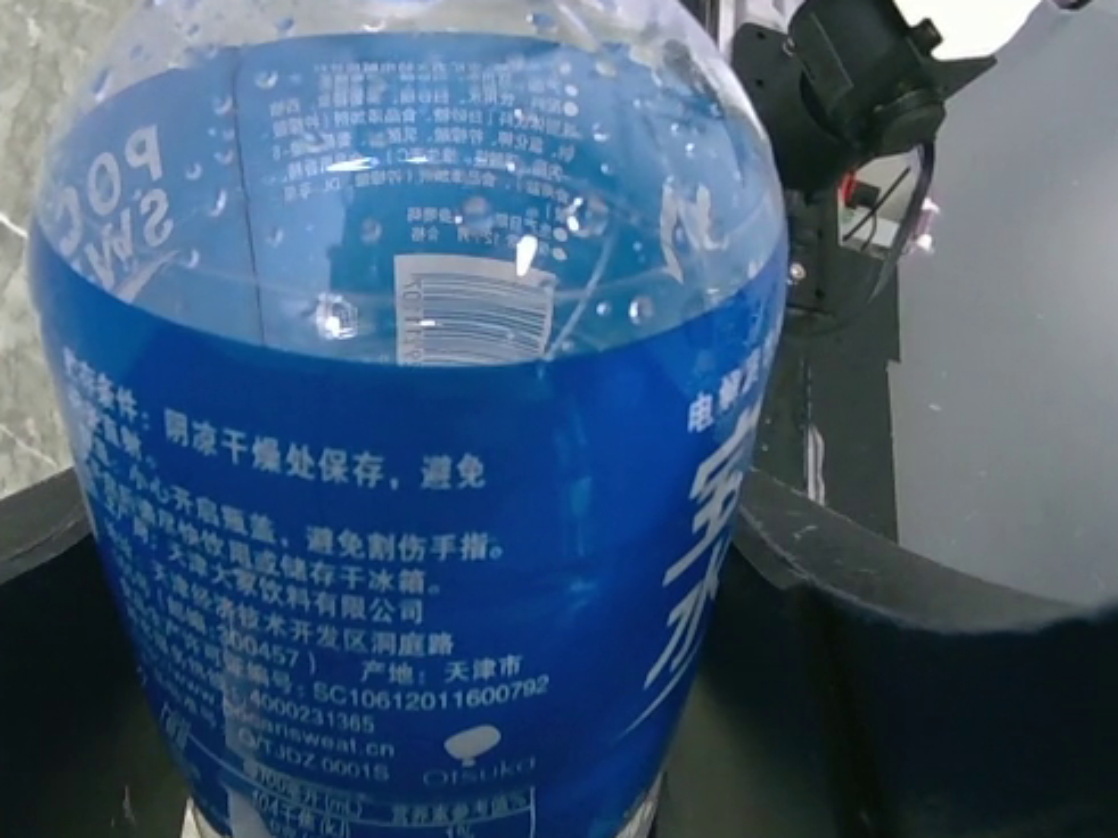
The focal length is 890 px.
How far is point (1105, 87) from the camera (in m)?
0.67
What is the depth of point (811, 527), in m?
0.09
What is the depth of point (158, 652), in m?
0.07
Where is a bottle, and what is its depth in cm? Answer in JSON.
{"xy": [410, 263], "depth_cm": 5.5}
